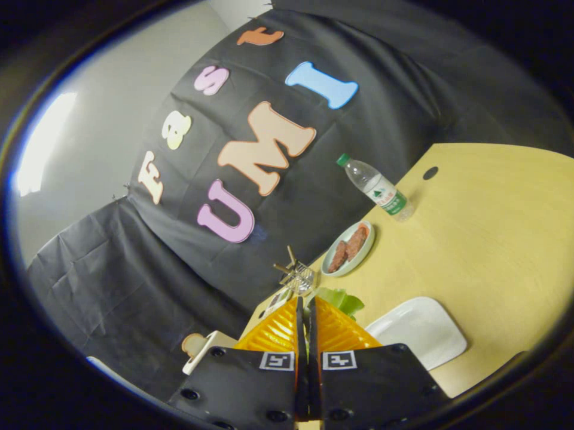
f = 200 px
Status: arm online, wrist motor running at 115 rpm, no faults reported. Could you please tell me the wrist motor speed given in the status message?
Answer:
The wrist motor is running at 115 rpm.
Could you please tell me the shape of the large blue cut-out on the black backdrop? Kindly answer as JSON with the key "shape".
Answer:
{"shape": "letter I"}
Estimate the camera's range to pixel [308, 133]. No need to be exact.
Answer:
That's 0.73 metres.
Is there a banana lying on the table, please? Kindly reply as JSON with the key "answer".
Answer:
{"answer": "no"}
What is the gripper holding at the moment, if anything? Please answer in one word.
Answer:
Nothing
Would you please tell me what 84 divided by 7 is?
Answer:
84 divided by 7 is 12.
